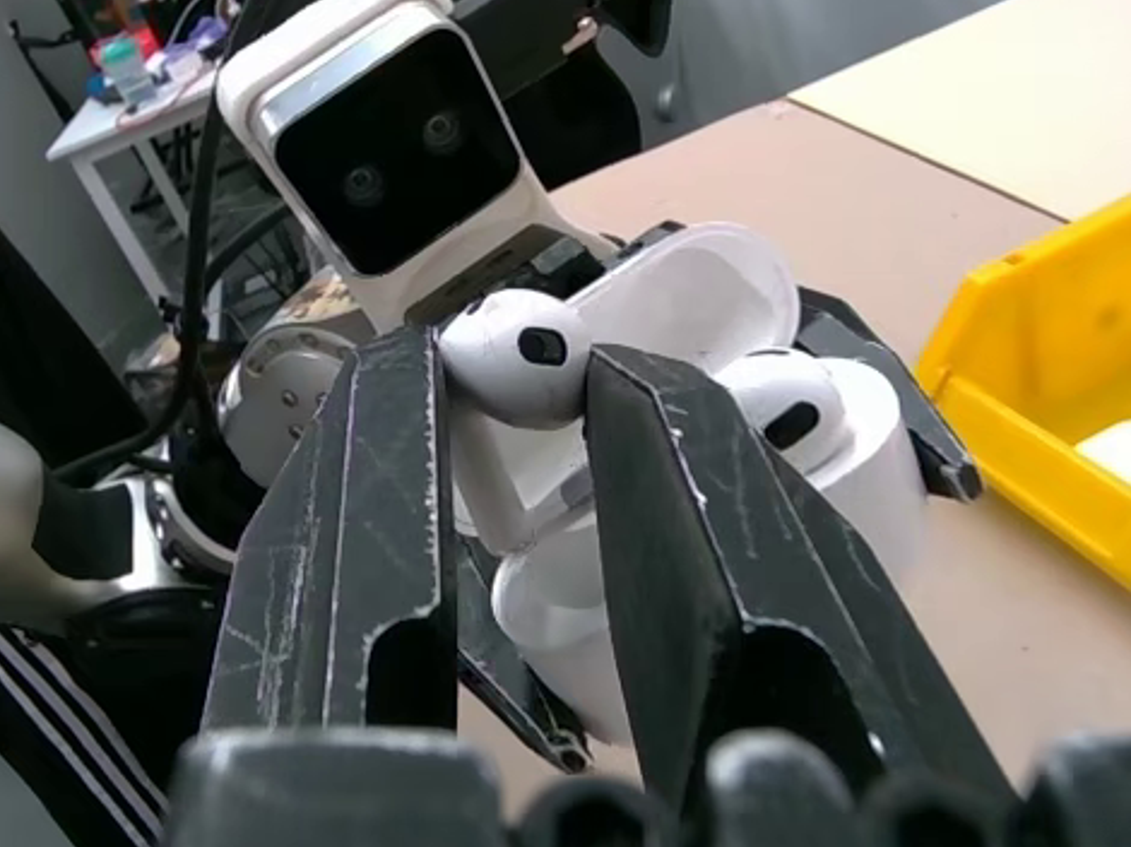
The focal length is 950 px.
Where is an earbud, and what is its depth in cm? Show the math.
Position in the image: (785, 395)
Edges: (755, 354), (833, 455)
Span in pixels = √((833 - 755)² + (455 - 354)²) = 128 px
Real span ≈ 1.4 cm
Distance = focal length · real span / span in pixels = 950 · 1.4 / 128 = 10.4 cm
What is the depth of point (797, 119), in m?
0.70
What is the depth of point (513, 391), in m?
0.10
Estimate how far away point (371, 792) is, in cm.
4.6
